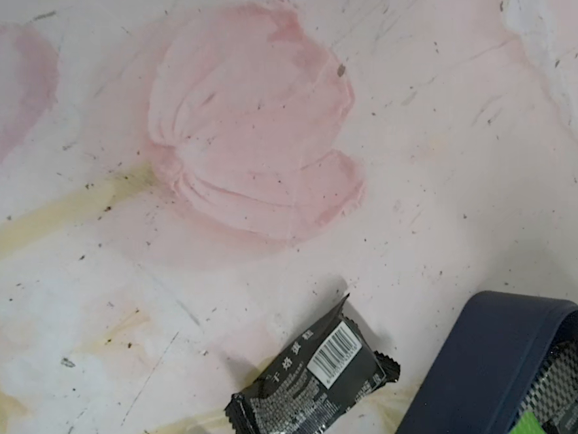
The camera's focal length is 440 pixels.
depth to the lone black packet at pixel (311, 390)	19.0 cm
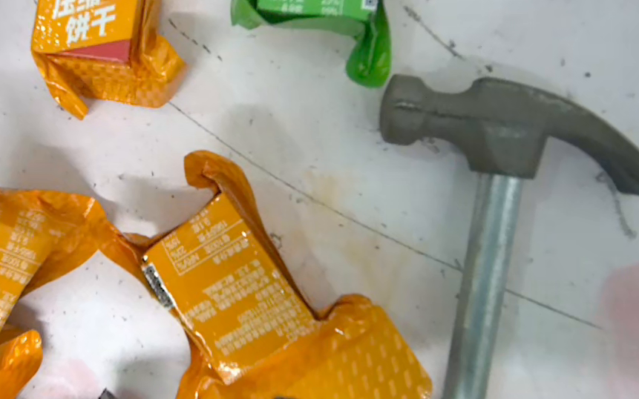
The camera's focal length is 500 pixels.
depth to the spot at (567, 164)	16.1 cm
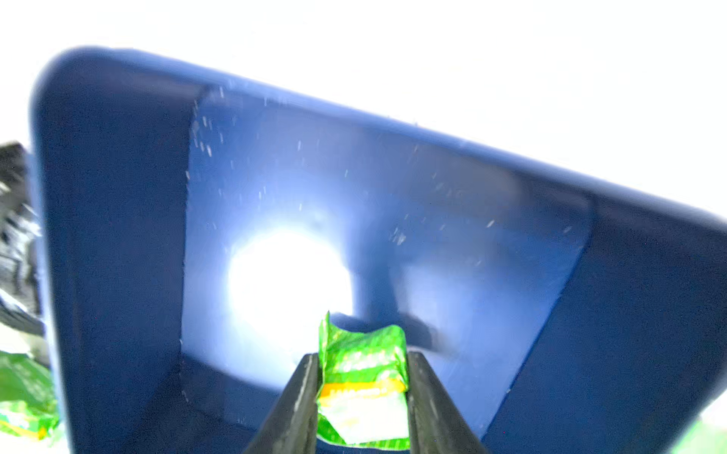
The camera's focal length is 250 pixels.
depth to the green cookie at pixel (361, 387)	8.9 cm
